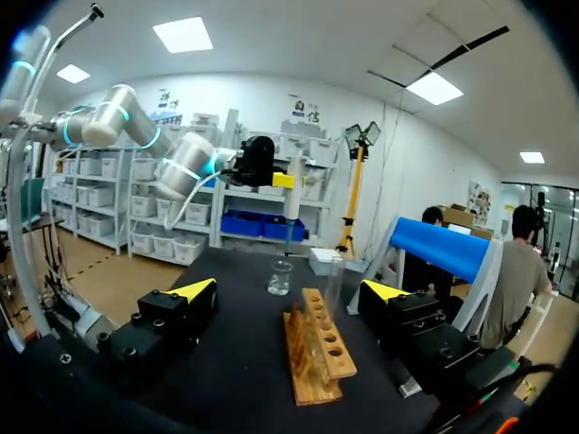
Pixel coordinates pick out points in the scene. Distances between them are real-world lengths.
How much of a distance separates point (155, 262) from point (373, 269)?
2.45 meters

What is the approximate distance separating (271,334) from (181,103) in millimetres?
2980

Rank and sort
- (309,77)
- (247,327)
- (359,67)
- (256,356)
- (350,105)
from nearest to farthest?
(256,356), (247,327), (359,67), (309,77), (350,105)

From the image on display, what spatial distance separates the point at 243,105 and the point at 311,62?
1.04 m

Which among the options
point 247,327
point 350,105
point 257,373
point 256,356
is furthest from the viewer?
point 350,105

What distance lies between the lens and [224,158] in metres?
0.47

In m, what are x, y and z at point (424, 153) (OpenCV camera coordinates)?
(2.231, -1.037, 2.638)

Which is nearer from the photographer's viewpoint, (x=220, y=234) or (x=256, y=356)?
(x=256, y=356)

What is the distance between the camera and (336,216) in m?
2.61

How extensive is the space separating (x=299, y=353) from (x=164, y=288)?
1816 millimetres

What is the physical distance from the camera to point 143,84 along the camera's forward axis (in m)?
2.01

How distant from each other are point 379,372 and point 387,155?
2.90 meters

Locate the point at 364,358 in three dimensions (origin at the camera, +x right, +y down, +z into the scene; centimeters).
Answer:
(14.5, 27.6, 29.6)

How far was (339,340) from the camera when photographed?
0.25 metres

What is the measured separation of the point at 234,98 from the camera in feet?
7.41

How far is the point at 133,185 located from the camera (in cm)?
209.9

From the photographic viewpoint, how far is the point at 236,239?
224.9 cm

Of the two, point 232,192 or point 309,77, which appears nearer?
point 232,192

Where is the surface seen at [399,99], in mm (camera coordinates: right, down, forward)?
(1621, -1714, 2234)

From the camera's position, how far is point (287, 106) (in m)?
2.34

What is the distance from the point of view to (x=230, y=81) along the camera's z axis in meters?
2.21

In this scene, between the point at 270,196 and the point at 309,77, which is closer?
the point at 270,196

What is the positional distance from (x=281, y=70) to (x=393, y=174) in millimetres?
2162
